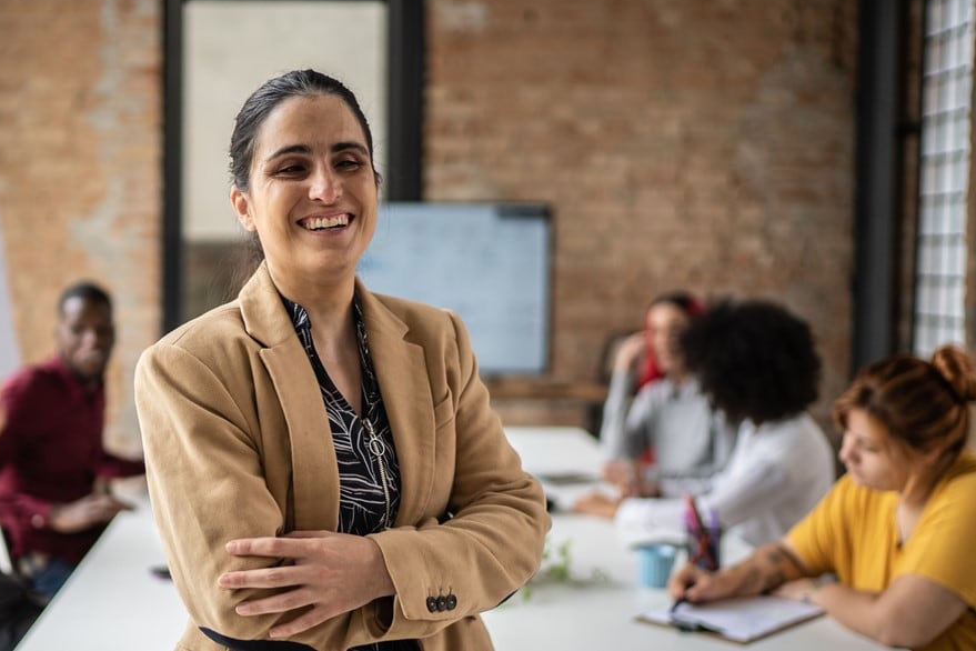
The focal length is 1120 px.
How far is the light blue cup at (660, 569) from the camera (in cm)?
241.6
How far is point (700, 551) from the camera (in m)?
2.40
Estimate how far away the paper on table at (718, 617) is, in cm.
219.7
